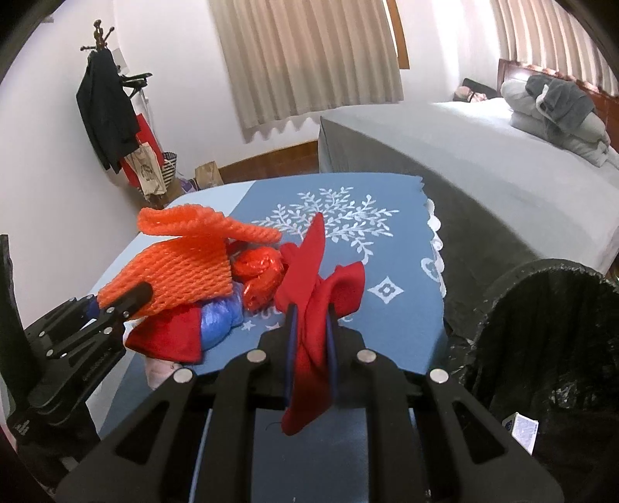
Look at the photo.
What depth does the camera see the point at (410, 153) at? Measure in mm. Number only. 648
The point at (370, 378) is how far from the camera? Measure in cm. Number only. 6.8
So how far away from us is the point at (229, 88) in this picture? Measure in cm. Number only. 154.8
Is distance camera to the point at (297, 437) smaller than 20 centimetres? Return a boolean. true
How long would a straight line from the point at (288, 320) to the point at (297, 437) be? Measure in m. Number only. 0.104
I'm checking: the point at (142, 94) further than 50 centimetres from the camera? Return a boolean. true
